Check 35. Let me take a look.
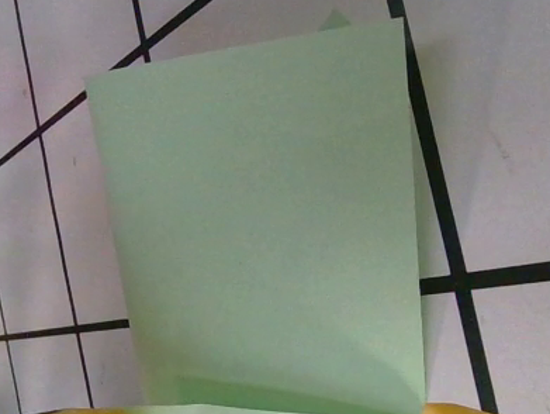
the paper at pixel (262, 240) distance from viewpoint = 15.5 cm
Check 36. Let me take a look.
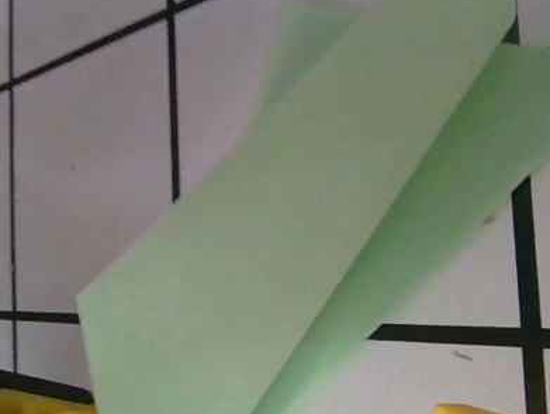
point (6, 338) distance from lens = 23.0 cm
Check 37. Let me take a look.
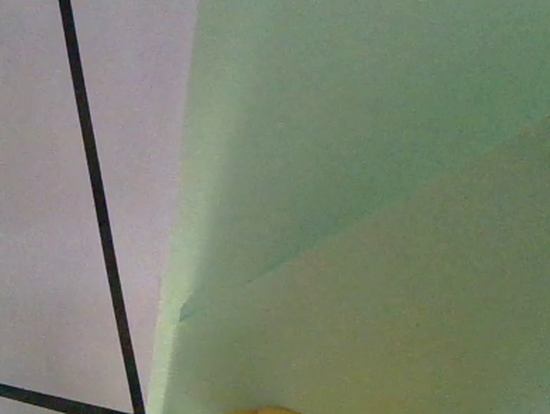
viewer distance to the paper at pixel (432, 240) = 6.9 cm
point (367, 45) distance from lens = 7.2 cm
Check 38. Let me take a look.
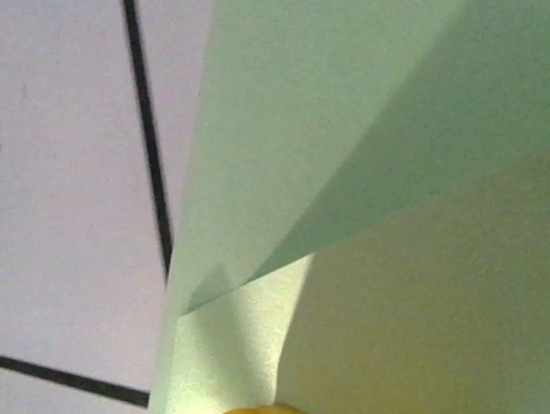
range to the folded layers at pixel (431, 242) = 7.1 cm
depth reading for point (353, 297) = 7.8 cm
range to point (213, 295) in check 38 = 9.4 cm
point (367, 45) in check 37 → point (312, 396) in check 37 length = 5.0 cm
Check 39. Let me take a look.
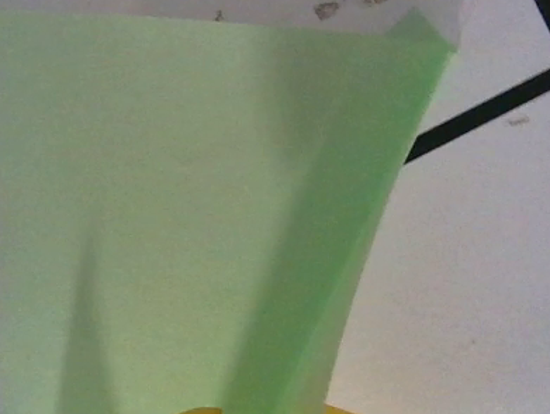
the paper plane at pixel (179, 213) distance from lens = 11.1 cm
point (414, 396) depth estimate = 11.2 cm
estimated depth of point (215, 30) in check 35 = 17.8 cm
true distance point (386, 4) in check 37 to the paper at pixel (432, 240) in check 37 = 2.9 cm
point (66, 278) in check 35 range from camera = 26.9 cm
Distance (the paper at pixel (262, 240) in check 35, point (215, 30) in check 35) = 7.1 cm
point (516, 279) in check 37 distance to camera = 6.4 cm
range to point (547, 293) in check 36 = 11.2 cm
